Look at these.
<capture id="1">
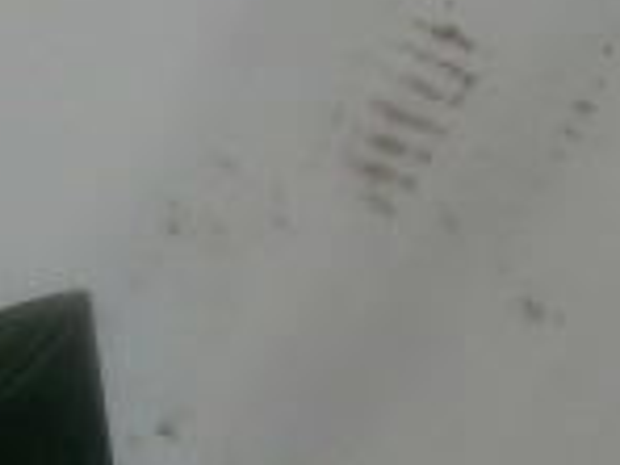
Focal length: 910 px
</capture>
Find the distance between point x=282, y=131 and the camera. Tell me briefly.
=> Approximately 343 mm.
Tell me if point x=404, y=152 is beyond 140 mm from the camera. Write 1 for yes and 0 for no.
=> 1
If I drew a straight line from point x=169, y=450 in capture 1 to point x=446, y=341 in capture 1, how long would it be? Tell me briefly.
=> Estimated: 113 mm.
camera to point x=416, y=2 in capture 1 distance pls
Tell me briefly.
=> About 335 mm from the camera.
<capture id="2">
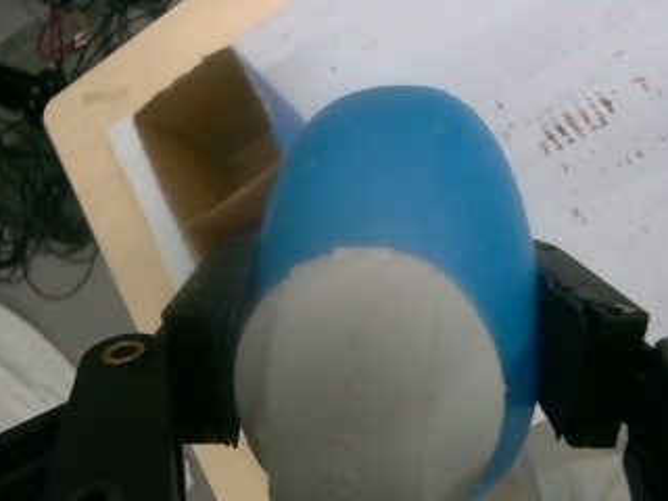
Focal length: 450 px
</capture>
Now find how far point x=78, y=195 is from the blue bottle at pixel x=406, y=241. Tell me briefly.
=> Straight line: 613 mm.
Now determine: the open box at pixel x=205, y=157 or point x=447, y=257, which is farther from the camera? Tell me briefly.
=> The open box at pixel x=205, y=157 sits farther back.
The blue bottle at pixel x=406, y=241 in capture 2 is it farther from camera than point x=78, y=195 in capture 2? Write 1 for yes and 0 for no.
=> 0
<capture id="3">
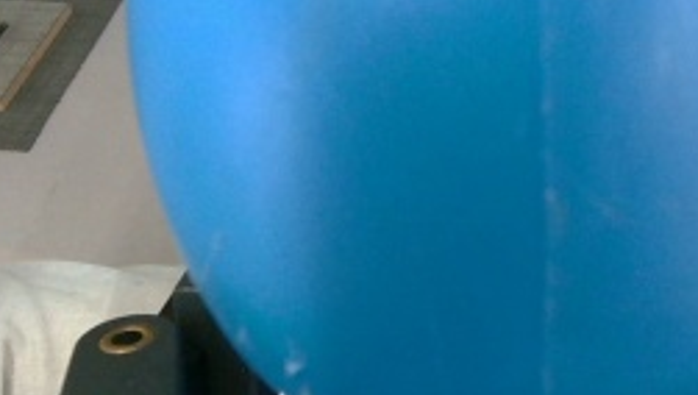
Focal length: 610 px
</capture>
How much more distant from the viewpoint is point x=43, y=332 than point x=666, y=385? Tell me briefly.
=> By about 405 mm.
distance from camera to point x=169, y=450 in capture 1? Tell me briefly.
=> The depth is 347 mm.
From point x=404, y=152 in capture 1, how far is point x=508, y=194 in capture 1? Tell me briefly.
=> The distance is about 41 mm.
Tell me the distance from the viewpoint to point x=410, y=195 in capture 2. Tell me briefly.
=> 77 mm from the camera.
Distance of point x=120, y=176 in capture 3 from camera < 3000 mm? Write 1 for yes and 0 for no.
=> 1
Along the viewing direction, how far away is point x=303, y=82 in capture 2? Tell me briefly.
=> It's roughly 485 mm from the lens.
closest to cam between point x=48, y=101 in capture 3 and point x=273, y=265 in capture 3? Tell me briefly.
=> I'd say point x=273, y=265 in capture 3.
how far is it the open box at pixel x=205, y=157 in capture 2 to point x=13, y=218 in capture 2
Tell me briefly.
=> It's about 1216 mm.
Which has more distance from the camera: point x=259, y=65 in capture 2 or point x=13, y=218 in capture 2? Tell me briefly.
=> point x=13, y=218 in capture 2
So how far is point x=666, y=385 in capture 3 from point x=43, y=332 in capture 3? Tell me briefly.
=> 487 mm or so.
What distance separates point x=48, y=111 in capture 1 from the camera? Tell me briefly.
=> 362 mm or so.
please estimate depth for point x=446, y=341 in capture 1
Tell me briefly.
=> Point x=446, y=341 in capture 1 sits about 327 mm away.
